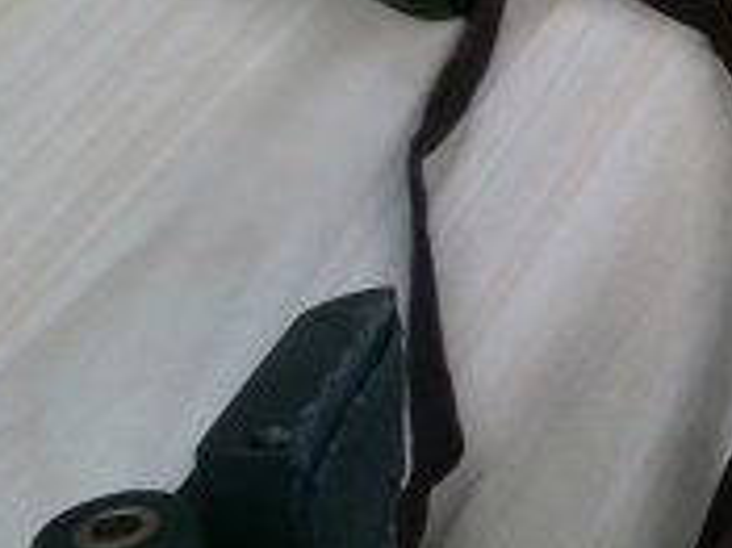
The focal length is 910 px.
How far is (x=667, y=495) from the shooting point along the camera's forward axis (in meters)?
0.168

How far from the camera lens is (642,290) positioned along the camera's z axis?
0.183m

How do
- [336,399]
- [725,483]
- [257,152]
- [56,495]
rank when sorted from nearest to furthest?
[336,399]
[725,483]
[56,495]
[257,152]

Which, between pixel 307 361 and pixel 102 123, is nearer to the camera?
pixel 307 361

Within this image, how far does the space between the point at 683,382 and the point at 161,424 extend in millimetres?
103

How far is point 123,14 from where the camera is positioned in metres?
0.221

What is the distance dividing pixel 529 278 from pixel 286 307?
5.0 centimetres

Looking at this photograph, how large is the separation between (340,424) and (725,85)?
155mm

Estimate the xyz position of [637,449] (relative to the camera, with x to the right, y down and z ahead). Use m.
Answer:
(0.053, 0.035, 0.172)

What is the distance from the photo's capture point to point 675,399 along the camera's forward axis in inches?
6.86

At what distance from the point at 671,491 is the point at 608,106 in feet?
0.283

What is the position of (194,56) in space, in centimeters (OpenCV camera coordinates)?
(-3.6, -4.8, 21.5)

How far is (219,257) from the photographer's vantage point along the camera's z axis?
7.75 inches

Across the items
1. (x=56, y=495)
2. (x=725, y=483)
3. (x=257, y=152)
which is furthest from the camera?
(x=257, y=152)

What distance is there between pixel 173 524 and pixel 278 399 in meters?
0.014

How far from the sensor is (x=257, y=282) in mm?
194

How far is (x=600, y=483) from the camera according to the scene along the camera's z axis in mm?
171

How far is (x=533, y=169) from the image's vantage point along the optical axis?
19.6cm

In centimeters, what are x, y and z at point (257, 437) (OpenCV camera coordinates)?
(-0.8, 1.3, 7.4)

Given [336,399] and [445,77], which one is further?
[445,77]

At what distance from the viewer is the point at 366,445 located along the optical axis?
0.088 m

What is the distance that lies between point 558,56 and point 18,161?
118mm
